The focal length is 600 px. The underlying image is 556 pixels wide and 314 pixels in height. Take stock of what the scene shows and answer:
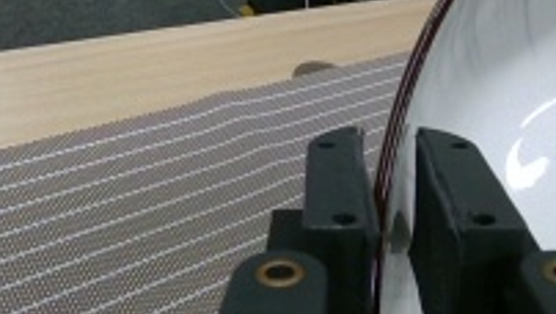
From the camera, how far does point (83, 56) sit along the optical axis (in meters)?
0.374

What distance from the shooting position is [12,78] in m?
0.347

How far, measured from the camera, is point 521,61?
0.489 ft

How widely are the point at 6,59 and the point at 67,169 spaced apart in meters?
0.094

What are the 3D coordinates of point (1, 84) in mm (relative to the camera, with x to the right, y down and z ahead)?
(-149, -40, 341)

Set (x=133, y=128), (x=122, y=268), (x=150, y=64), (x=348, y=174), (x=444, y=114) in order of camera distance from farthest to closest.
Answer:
(x=150, y=64)
(x=133, y=128)
(x=122, y=268)
(x=444, y=114)
(x=348, y=174)

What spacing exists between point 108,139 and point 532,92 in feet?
0.774

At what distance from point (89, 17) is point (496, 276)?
1583 mm

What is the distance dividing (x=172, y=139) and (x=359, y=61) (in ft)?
0.552

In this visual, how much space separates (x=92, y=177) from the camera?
1.008 ft

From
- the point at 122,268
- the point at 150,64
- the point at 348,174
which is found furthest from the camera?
the point at 150,64

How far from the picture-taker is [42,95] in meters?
0.342

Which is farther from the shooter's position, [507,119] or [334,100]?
[334,100]

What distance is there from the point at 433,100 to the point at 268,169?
0.706 feet

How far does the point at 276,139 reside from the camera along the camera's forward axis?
1.180ft

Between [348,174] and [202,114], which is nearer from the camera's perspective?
[348,174]

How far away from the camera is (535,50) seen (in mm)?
151

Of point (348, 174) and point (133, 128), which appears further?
point (133, 128)

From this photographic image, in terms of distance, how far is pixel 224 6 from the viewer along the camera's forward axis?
170.8cm

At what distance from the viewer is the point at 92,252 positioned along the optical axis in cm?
27.7

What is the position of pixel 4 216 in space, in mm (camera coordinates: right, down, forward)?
(-121, 26, 280)

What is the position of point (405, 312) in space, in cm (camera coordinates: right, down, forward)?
(2.1, 2.6, 9.8)
